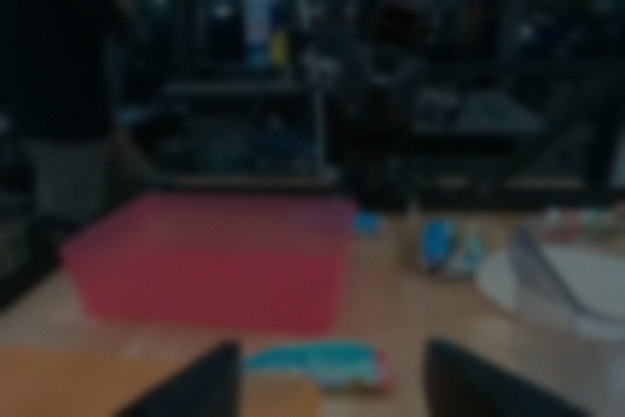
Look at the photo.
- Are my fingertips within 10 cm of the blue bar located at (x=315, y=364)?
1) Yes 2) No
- 2
